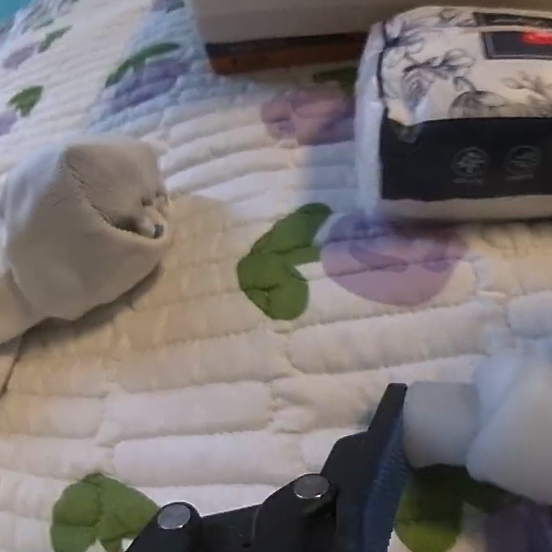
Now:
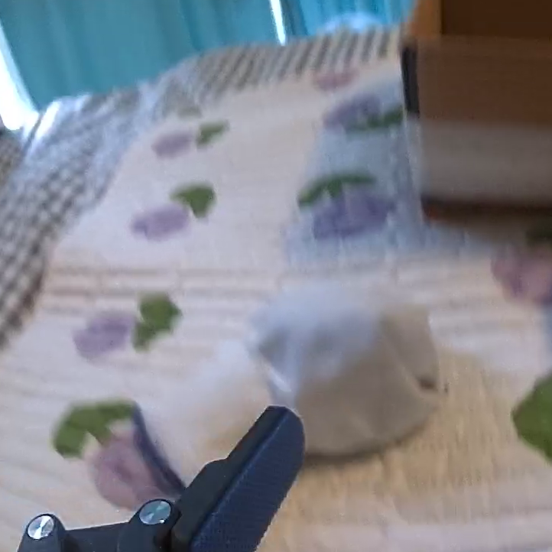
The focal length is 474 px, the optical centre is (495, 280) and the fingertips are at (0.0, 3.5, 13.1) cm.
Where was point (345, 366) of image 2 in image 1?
[35, 205]
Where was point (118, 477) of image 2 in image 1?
out of view
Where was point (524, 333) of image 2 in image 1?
[281, 176]
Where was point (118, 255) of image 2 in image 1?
out of view
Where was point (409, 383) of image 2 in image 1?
[98, 219]
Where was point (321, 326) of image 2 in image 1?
[26, 169]
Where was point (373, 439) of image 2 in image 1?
[91, 296]
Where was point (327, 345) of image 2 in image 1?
[24, 186]
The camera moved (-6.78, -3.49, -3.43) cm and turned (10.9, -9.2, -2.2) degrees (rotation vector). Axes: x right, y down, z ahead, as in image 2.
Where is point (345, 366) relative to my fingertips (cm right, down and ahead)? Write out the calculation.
Match in image 1: (35, 205)
Lens distortion: too large to triangulate
Depth by eye ≈ 14.2 cm
Right of the camera ≈ -4.7 cm
Down from the camera ≈ 2.7 cm
From the fingertips = (right, down, depth) - fingertips = (-4.7, 2.7, 14.2) - (0.0, 3.5, 13.1) = (-4.7, -0.8, 1.1) cm
Between the fingers? maybe
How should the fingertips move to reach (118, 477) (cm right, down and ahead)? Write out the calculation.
Match in image 1: out of view, so can't triangulate
Depth by eye ≈ 12.9 cm
Right of the camera ≈ -14.8 cm
Down from the camera ≈ 7.7 cm
From the fingertips = (right, down, depth) - fingertips = (-14.8, 7.7, 12.9) - (0.0, 3.5, 13.1) = (-14.8, 4.2, -0.2) cm
Between the fingers? no
